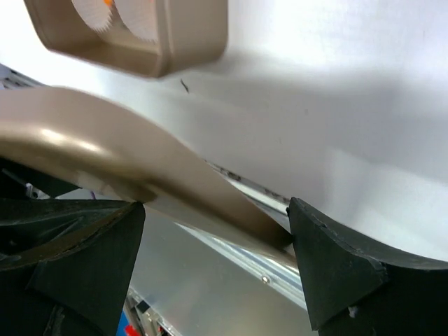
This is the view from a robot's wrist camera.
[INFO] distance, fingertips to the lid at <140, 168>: 60 millimeters.
